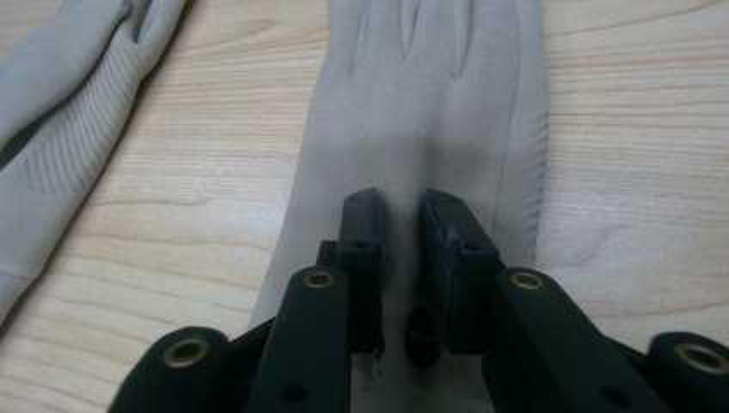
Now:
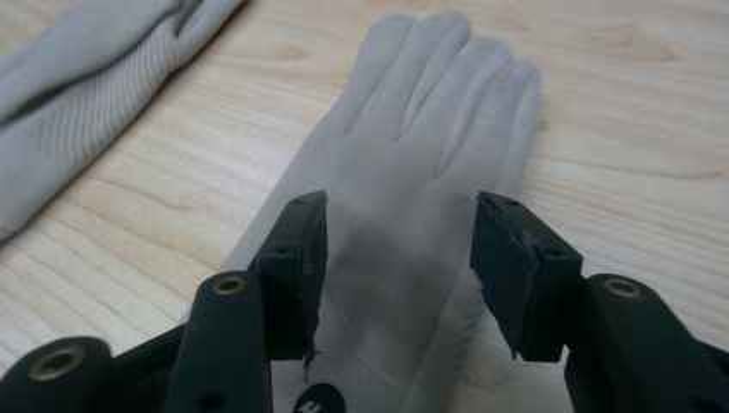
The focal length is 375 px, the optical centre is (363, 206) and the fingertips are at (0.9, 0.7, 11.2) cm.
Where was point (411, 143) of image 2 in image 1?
[421, 53]
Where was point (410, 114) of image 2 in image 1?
[407, 30]
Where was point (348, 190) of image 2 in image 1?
[376, 119]
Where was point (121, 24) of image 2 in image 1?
[75, 44]
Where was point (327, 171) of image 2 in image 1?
[348, 113]
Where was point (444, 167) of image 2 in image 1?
[462, 64]
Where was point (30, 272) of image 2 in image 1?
[65, 314]
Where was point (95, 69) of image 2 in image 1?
[63, 97]
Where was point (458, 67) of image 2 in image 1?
out of view
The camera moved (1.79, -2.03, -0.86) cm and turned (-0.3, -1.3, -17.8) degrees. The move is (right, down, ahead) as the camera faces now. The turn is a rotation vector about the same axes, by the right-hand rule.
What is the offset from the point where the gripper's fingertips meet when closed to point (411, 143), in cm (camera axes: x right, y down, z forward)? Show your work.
Match in image 1: (421, 53)
Lens distortion: small
Corrected for the turn = (421, 53) rotated by (0.3, 1.3, 17.8) degrees = (474, 77)
Parallax in y = 77 − 143 = -66 px
Pixels from centre = 77 − 206 = -129 px
Depth = (focal length × move down − pixels from centre × move ahead) / parallax = (375 × (-2.03) − (-129) × (-0.86)) / (-66) = (-761.25 − 110.94) / (-66) = -872.19 / (-66) = 13.2 cm
Right of the camera = (x − centre x) × depth / focal length = (411 − 363) × 13.2 / 375 = 1.7 cm
Down from the camera = (y − centre y) × depth / focal length = (143 − 206) × 13.2 / 375 = -2.2 cm
Offset = (right, down, depth) − fingertips = (1.7, -2.2, 13.2) − (0.9, 0.7, 11.2) = (0.8, -2.9, 2.0) cm
Would closing now pinch that exact spot? no
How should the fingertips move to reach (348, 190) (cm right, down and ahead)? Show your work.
Match in image 1: (376, 119)
Lens distortion: small
Corrected for the turn = (376, 119) rotated by (0.3, 1.3, 17.8) degrees = (411, 126)
Parallax in y = 126 − 190 = -64 px
Pixels from centre = 126 − 206 = -80 px
Depth = (focal length × move down − pixels from centre × move ahead) / parallax = (375 × (-2.03) − (-80) × (-0.86)) / (-64) = (-761.25 − 68.8) / (-64) = -830.05 / (-64) = 13.0 cm
Right of the camera = (x − centre x) × depth / focal length = (348 − 363) × 13.0 / 375 = -0.5 cm
Down from the camera = (y − centre y) × depth / focal length = (190 − 206) × 13.0 / 375 = -0.6 cm
Offset = (right, down, depth) − fingertips = (-0.5, -0.6, 13.0) − (0.9, 0.7, 11.2) = (-1.4, -1.3, 1.8) cm
Would closing now pinch that exact spot? no
